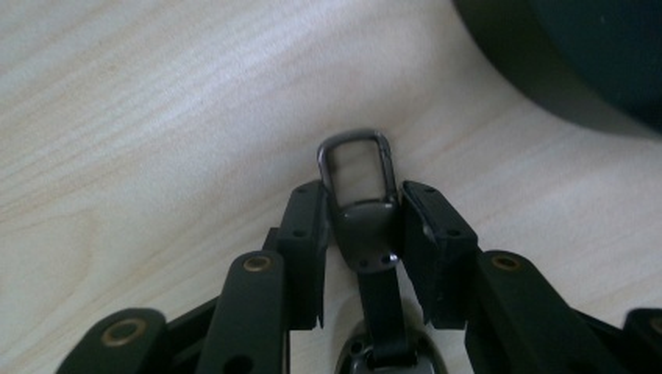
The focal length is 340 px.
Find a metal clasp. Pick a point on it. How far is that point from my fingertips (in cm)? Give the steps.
Where the fingertips would meet: pixel (360, 209), depth: about 11.4 cm
Metal clasp: pixel (366, 220), depth: about 8.7 cm
Forward = object depth - fingertip depth = 8.7 - 11.4 = -2.7 cm
Right of the fingertips: about -0.1 cm
Down from the fingertips: about 0.1 cm
Total distance = sqrt(forward^2 + right^2 + down^2) = sqrt((-2.7)^2 + (-0.1)^2 + 0.1^2) = 2.7 cm
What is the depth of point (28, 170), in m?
0.104
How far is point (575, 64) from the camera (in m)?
0.069
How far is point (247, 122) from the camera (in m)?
0.100
